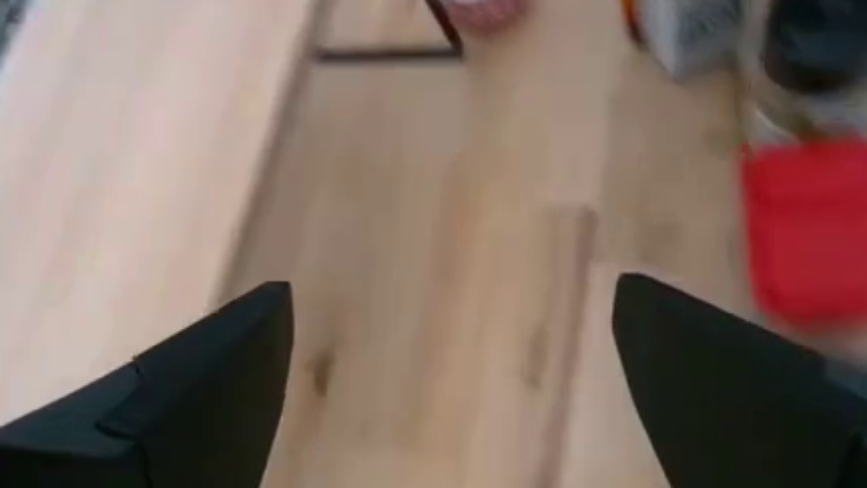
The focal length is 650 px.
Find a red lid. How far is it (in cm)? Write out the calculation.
Position in the image: (825, 229)
Edges: (816, 142), (836, 324)
Size in pixels = sqrt((836 - 816)^2 + (324 - 142)^2) = 183 px
Actual size: about 6.5 cm
Depth = focal length * actual size / size in pixels = 650 * 6.5 / 183 = 23.1 cm
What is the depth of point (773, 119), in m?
0.260
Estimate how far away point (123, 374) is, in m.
0.072
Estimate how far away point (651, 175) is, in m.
0.336
